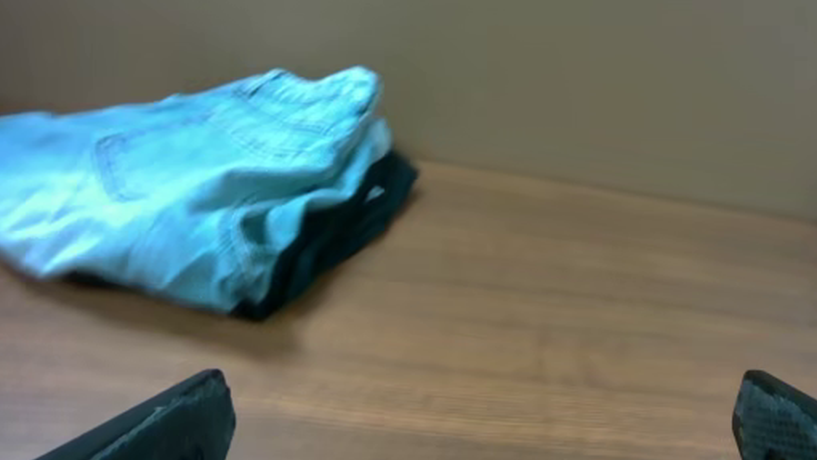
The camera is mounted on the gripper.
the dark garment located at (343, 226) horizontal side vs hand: left
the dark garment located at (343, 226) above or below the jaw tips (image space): above
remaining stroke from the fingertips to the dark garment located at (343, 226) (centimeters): 30.5
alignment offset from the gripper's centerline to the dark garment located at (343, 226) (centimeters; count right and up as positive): (-11.7, -12.5)
